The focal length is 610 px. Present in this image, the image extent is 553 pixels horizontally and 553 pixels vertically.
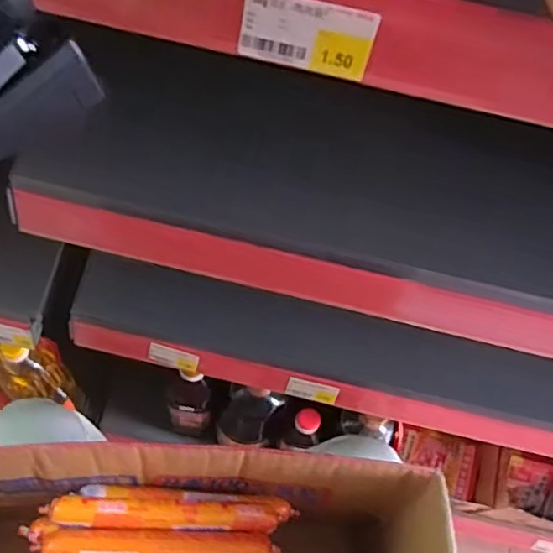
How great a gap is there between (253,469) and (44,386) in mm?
526

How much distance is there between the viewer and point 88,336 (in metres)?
0.702

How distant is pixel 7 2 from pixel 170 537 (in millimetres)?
318

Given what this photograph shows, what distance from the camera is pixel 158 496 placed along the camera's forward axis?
0.394m

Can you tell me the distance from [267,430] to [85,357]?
1.453 feet

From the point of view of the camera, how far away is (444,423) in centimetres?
76.0

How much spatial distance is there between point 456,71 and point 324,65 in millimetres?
73

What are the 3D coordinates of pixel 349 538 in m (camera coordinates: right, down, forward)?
(0.068, 0.251, 0.548)

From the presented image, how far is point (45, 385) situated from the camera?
0.812 m

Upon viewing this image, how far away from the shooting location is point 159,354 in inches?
27.55

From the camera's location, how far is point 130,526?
1.235 ft

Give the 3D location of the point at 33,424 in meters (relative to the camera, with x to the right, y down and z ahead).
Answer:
(-0.256, 0.157, 0.594)

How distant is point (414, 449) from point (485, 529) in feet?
0.943

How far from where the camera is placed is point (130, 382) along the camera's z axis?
91.9 cm

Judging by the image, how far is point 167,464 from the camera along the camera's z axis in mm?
374

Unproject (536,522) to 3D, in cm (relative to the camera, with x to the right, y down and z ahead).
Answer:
(39.7, 38.7, 92.6)

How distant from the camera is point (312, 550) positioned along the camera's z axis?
1.830ft
